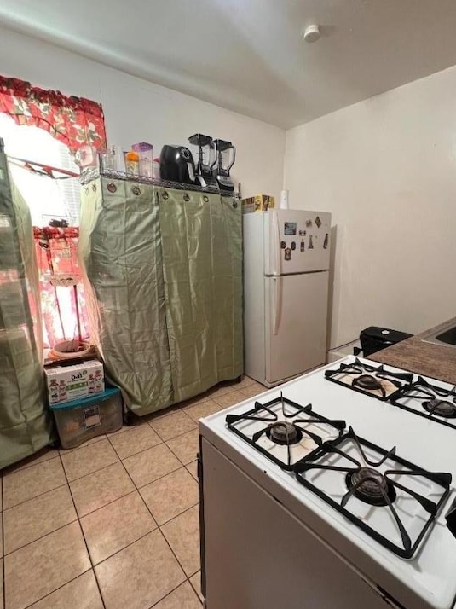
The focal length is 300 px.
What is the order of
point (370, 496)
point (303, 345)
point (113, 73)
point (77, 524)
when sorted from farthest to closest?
point (303, 345), point (113, 73), point (77, 524), point (370, 496)

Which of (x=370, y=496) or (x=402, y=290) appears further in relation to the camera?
(x=402, y=290)

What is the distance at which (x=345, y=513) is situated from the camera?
0.45 meters

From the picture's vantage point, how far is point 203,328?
7.66 feet

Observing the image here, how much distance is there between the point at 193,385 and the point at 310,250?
4.77ft

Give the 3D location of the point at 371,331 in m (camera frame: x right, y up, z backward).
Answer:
(1.12, -0.22, -2.30)

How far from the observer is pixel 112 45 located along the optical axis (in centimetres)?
192

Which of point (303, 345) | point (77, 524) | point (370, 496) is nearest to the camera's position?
point (370, 496)

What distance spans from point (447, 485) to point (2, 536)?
1.76 metres

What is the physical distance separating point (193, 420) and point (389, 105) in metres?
2.75

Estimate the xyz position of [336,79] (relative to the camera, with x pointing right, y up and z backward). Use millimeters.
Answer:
(761, 1554, -2185)

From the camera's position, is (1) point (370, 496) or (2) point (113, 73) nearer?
(1) point (370, 496)

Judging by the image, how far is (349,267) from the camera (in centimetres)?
276

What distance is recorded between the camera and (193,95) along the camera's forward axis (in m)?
2.47

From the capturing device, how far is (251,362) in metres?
2.74

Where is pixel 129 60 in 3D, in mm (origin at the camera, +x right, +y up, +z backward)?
(-609, 1523, -2057)

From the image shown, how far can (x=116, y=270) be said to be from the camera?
1902 millimetres

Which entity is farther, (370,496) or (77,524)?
(77,524)

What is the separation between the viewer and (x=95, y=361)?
1.99m

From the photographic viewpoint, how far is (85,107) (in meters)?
2.02

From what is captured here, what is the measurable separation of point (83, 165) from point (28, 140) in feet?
0.95

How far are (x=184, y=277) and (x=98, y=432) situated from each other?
1.17m

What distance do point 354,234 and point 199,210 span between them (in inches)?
54.8
